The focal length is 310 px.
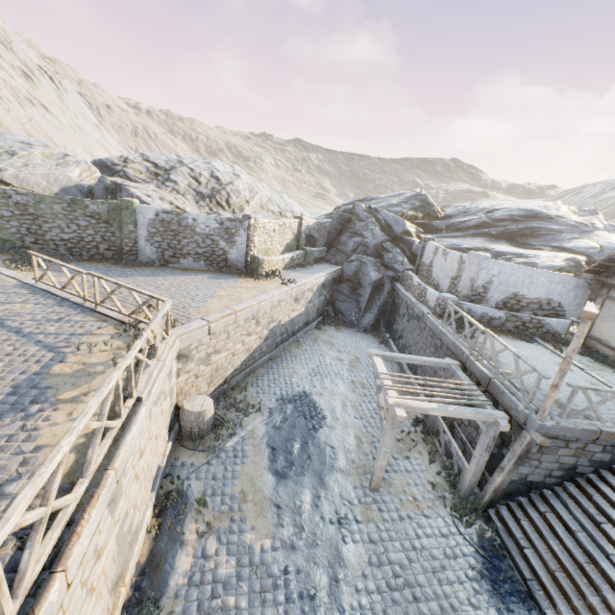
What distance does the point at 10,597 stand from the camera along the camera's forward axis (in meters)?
3.03

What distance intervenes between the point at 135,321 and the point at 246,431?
5.11 meters

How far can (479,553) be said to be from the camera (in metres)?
7.74

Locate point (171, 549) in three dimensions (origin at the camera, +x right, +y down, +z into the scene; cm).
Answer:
(-305, 542, 690)

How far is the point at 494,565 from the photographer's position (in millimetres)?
7500

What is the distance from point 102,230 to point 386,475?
16.8 m

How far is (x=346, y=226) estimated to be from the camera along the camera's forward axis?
2456 centimetres

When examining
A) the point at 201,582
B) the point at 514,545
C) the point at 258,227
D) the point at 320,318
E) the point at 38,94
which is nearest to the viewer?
the point at 201,582

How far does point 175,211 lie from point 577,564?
19.0 meters

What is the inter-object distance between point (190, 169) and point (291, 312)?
1608 cm

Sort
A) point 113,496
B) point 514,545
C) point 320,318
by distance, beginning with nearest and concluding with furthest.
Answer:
point 113,496 → point 514,545 → point 320,318

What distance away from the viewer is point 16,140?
1934 cm

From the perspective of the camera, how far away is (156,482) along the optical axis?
7.98 m

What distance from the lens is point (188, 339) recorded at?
9680 millimetres

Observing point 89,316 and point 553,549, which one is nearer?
point 553,549

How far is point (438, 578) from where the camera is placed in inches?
279

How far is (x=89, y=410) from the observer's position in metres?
4.43

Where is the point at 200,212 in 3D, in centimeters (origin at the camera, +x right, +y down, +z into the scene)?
(-738, -652, 2117)

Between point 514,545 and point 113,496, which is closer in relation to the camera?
point 113,496

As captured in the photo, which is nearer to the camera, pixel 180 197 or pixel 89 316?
pixel 89 316

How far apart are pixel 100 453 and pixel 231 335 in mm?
7046

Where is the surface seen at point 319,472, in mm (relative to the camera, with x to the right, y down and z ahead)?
(367, 5037, 9398)

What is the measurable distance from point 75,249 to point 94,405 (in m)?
14.7
